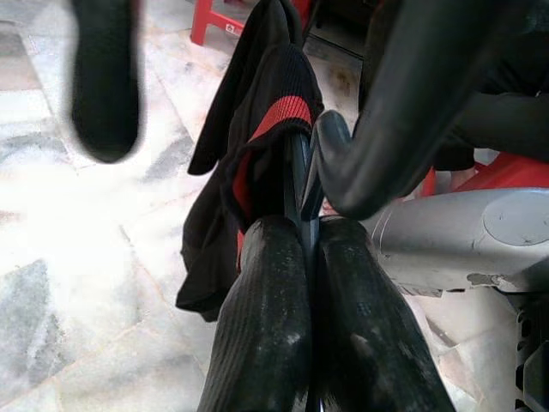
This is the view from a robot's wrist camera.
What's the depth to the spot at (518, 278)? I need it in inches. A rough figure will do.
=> about 10 in
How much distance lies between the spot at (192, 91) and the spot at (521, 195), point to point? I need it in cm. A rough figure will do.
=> about 102 cm
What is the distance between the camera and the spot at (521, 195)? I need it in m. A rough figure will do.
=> about 0.27 m
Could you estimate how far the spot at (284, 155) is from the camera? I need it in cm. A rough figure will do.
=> about 11 cm
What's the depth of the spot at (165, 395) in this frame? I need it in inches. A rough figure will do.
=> about 28 in
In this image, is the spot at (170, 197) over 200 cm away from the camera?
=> no
